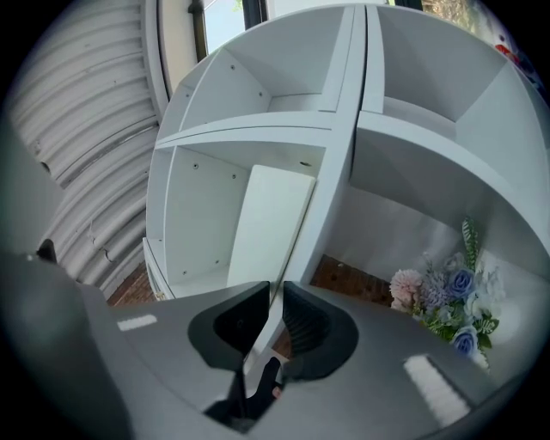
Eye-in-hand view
Depth reading at point (227, 260)? In cm, please.
about 48.3 centimeters
Need depth of the panel @ (271, 219) from the camera. In cm, please.
about 11.3 centimeters
Is the distance from the camera to point (372, 122) greater than the distance to point (175, 138)? Reply YES or NO.
NO
does point (375, 204) exceed 27 centimeters in distance from the camera
Reply YES or NO.
YES
